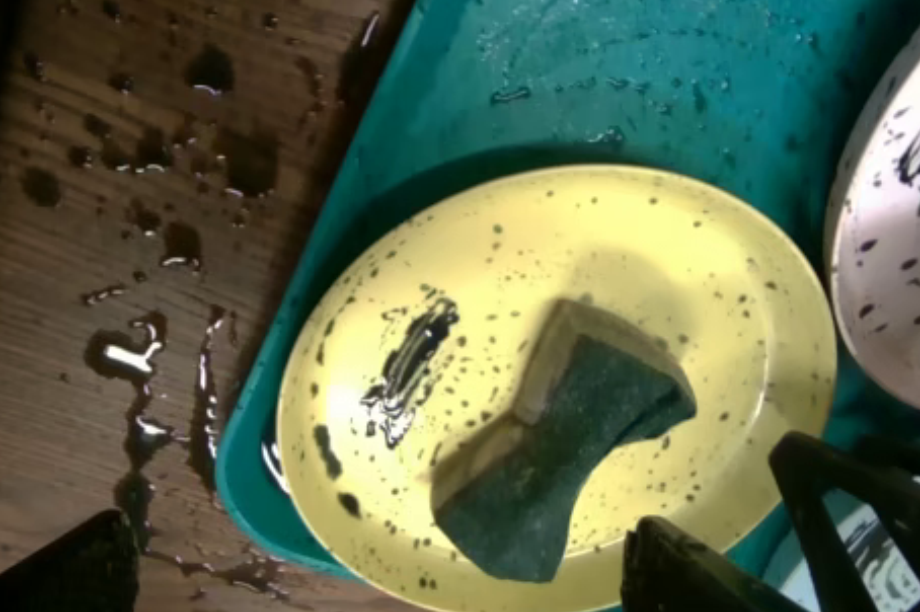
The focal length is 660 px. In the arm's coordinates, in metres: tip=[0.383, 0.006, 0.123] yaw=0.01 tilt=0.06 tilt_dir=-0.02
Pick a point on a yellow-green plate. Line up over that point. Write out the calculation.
Yellow-green plate: at (629, 240)
Where the gripper would land: (357, 261)
Error right in the picture ~ 0.085 m
Error up in the picture ~ 0.004 m
Picture right, in the arm's axes = (cos(yaw), sin(yaw)) = (cos(0.01), sin(0.01)) = (1.000, 0.010)
Picture up, in the arm's axes = (-sin(yaw), cos(yaw)) = (-0.010, 1.000)
Move = error right * picture right + error up * picture up = 0.085 * (1.000, 0.010) + 0.004 * (-0.010, 1.000) = (0.085, 0.005) m
New position = tip + move = (0.383, 0.006) + (0.085, 0.005) = (0.468, 0.011) m
Length of the move = sqrt(0.085**2 + 0.005**2) = 0.085 m
Already lined up (within 0.02 m)? 0.085 >= 0.02, so no
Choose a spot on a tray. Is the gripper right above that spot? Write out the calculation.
Tray: at (687, 59)
Where the gripper would land: (357, 261)
Error right in the picture ~ 0.094 m
Error up in the picture ~ 0.057 m
Picture right, in the arm's axes = (cos(yaw), sin(yaw)) = (cos(0.01), sin(0.01)) = (1.000, 0.010)
Picture up, in the arm's axes = (-sin(yaw), cos(yaw)) = (-0.010, 1.000)
Move = error right * picture right + error up * picture up = 0.094 * (1.000, 0.010) + 0.057 * (-0.010, 1.000) = (0.093, 0.058) m
New position = tip + move = (0.383, 0.006) + (0.093, 0.058) = (0.476, 0.064) m
Length of the move = sqrt(0.093**2 + 0.058**2) = 0.110 m
Lined up (within 0.02 m)? 0.110 >= 0.02, so no
